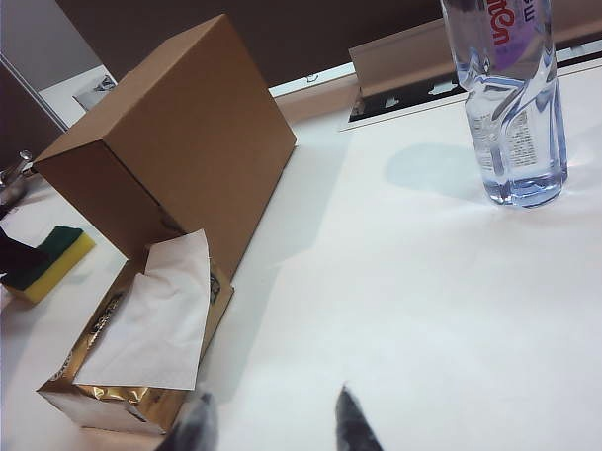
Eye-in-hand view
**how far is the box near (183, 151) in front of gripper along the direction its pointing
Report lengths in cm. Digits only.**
30.4

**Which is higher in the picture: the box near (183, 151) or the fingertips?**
the box near (183, 151)

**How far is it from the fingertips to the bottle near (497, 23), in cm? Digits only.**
25.1

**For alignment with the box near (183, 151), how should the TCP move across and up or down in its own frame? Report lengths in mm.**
119 left, then 74 down

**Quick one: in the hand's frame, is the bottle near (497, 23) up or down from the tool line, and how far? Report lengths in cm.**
4.2 up

